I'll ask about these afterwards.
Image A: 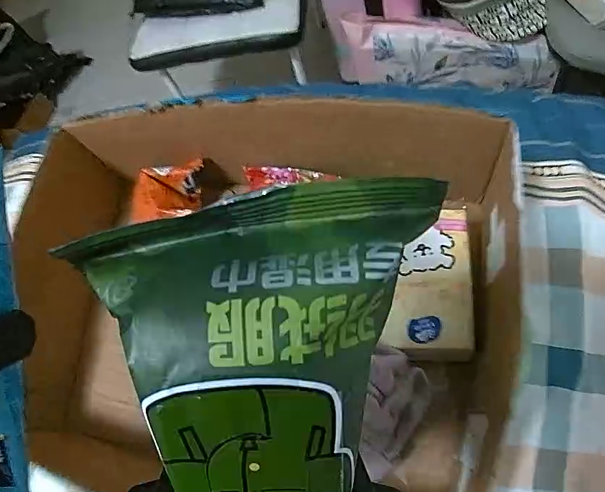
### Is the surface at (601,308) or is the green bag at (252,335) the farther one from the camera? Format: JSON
{"estimate": "surface at (601,308)"}

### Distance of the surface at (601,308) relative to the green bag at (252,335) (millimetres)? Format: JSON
{"estimate_mm": 323}

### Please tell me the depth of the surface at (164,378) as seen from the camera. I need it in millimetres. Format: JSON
{"estimate_mm": 78}

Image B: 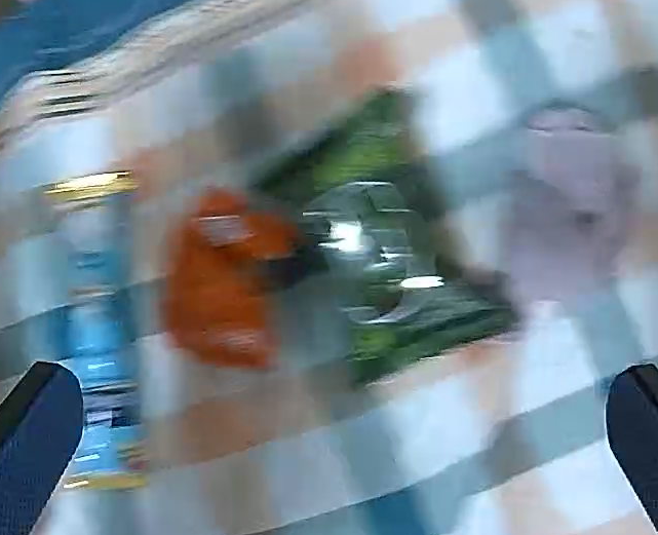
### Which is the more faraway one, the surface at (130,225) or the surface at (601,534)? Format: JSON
{"estimate": "surface at (130,225)"}

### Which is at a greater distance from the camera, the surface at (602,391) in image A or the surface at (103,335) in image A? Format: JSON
{"estimate": "surface at (103,335) in image A"}

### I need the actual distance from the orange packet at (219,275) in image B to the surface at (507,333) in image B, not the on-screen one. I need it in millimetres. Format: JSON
{"estimate_mm": 146}

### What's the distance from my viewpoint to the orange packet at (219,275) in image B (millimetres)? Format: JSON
{"estimate_mm": 301}

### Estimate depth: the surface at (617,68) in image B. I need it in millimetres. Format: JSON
{"estimate_mm": 306}

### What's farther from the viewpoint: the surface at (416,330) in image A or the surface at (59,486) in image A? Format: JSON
{"estimate": "surface at (59,486) in image A"}

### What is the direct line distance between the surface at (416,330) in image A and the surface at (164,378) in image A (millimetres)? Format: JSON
{"estimate_mm": 213}

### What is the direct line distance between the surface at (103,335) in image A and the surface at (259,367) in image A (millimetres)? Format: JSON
{"estimate_mm": 341}

